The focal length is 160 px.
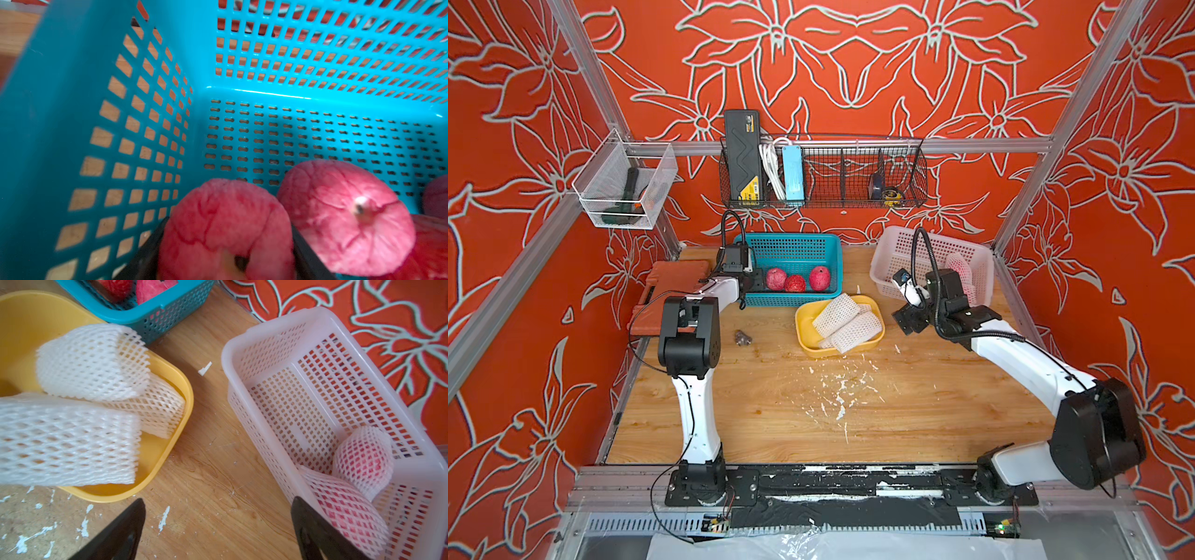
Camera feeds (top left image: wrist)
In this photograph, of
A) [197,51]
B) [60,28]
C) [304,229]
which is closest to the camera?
[60,28]

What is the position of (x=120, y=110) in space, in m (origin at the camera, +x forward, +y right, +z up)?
(0.079, -0.054, 0.011)

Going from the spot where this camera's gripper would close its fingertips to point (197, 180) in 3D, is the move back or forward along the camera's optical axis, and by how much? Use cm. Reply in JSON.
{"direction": "forward", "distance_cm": 4.8}

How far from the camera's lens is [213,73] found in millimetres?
159

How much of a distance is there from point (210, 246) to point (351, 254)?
3.05 inches

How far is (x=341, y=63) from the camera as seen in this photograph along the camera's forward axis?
0.461 ft

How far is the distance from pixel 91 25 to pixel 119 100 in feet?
0.10

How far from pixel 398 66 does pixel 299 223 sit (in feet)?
0.52

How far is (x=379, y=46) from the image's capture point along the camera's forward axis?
126 mm

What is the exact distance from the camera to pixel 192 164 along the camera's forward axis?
0.482 ft

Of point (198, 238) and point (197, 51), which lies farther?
point (197, 51)

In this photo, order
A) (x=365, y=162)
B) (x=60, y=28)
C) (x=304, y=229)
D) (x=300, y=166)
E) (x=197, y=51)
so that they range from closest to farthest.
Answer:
(x=60, y=28)
(x=304, y=229)
(x=300, y=166)
(x=197, y=51)
(x=365, y=162)

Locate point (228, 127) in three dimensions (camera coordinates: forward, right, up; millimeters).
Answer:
(160, 1, 7)

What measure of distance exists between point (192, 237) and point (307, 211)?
71 mm

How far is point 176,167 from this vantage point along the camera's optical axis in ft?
0.44

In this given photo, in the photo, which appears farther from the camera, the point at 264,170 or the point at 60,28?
the point at 264,170

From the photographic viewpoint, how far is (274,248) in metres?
0.07

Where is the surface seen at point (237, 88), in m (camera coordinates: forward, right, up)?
(0.170, 0.011, 0.048)

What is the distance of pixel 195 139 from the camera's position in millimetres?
153

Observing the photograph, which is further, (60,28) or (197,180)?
(197,180)

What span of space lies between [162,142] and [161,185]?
0.098 feet

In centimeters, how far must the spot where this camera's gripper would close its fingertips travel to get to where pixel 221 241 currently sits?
2.6

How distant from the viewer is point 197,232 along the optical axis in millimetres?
72

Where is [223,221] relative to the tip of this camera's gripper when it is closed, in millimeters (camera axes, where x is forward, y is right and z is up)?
(-23, -2, 13)

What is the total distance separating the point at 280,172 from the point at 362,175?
62 millimetres

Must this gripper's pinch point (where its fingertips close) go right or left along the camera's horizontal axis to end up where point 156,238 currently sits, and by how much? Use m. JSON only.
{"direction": "left", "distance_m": 0.034}

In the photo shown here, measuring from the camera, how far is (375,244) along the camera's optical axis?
0.277ft
